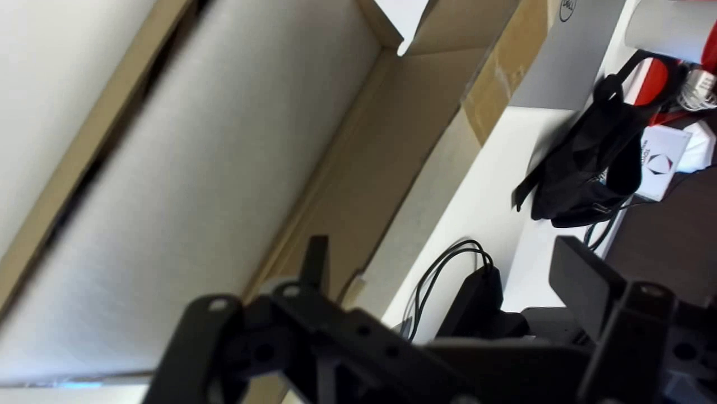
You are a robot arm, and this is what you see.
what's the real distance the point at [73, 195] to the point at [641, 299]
roughly 25.3 cm

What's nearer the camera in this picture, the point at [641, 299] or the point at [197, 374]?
the point at [197, 374]

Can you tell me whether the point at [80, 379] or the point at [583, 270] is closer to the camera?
the point at [583, 270]

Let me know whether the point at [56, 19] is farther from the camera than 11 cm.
yep

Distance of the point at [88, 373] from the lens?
roughly 26.9 cm

